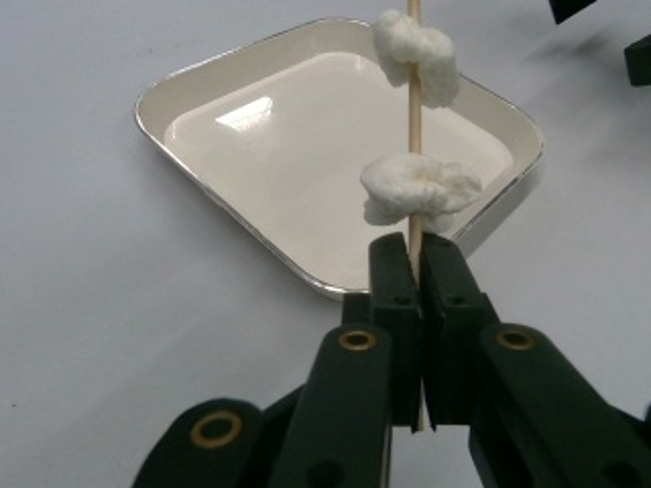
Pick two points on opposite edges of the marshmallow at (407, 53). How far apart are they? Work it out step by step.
Actual span ≈ 2.2 cm
Opposite edges: (375, 34), (459, 84)
Span in pixels = √((459 - 375)² + (84 - 34)²) = 98 px
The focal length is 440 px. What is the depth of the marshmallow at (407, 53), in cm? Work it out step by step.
Distance from the camera = focal length × actual span / span in pixels = 440 × 2.2 / 98 = 9.9 cm
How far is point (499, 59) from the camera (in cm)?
29.5
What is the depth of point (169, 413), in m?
0.134
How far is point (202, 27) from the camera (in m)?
0.270
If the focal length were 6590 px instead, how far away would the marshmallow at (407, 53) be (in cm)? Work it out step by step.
Distance from the camera = focal length × actual span / span in pixels = 6590 × 2.2 / 98 = 147.9 cm
